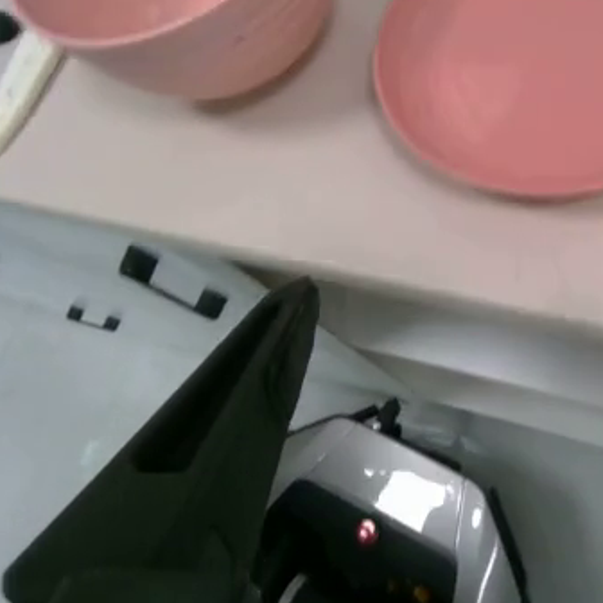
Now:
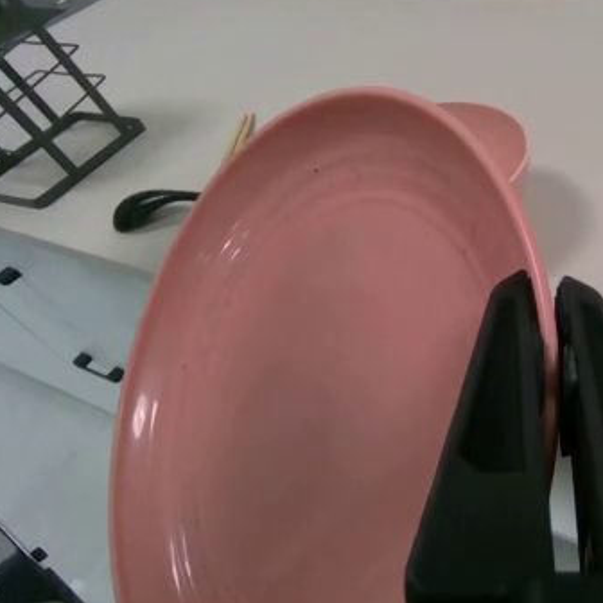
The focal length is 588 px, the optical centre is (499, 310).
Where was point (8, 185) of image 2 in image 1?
out of view
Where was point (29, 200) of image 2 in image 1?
out of view
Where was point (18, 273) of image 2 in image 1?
out of view
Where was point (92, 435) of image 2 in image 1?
[16, 333]
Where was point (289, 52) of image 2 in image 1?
out of view
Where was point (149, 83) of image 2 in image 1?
out of view
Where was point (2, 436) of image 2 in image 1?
out of view
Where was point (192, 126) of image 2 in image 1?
out of view
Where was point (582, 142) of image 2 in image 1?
out of view
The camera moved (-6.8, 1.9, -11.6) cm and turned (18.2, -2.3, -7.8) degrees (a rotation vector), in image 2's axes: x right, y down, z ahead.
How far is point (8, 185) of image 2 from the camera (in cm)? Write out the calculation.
Match in image 1: out of view, so can't triangulate
Estimated depth: about 63.5 cm
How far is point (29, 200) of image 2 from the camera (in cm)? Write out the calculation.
Match in image 1: out of view, so can't triangulate
Estimated depth: about 59.6 cm
